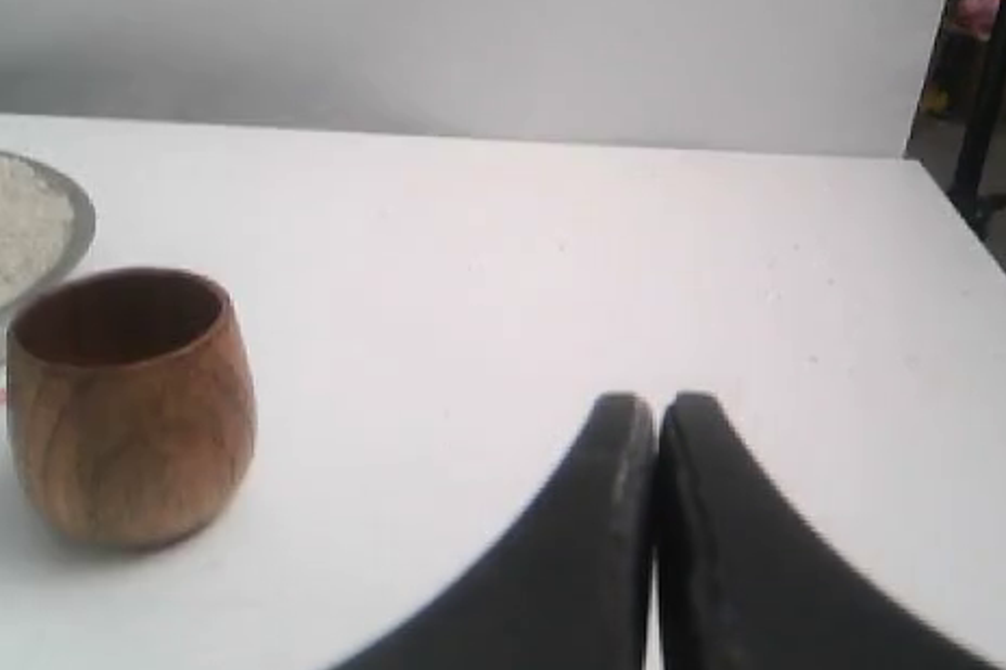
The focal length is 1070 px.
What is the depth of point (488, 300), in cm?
52.6
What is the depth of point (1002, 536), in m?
0.411
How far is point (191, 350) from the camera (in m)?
0.339
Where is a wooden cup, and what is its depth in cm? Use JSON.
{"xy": [133, 404], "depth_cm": 32.9}
